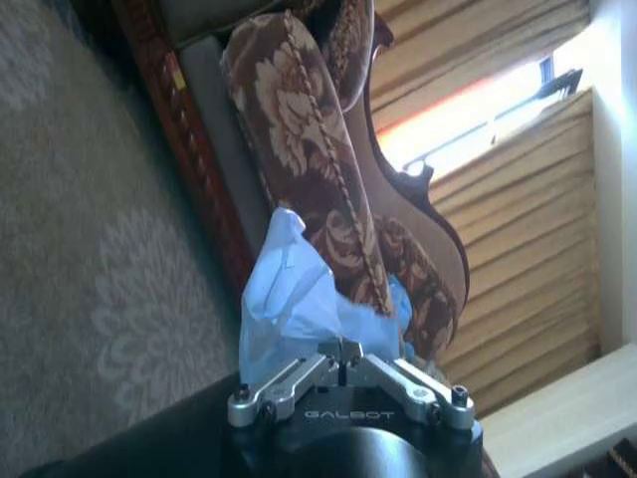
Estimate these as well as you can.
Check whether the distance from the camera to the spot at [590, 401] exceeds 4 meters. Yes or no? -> No.
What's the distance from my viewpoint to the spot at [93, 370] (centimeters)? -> 45.5 centimeters.
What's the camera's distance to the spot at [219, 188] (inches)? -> 30.3 inches.
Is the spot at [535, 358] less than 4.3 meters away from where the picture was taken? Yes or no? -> Yes.
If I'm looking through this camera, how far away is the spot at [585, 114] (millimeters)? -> 2355 millimeters.
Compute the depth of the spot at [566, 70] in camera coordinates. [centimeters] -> 224.5 centimeters.
